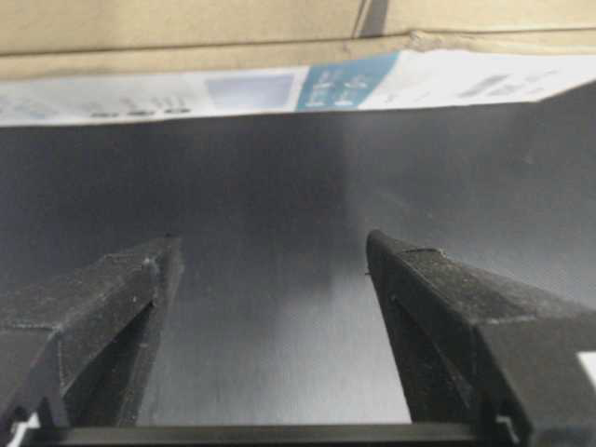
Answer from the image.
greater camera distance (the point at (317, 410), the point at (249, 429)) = the point at (317, 410)
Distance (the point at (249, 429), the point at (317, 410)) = 0.09 m
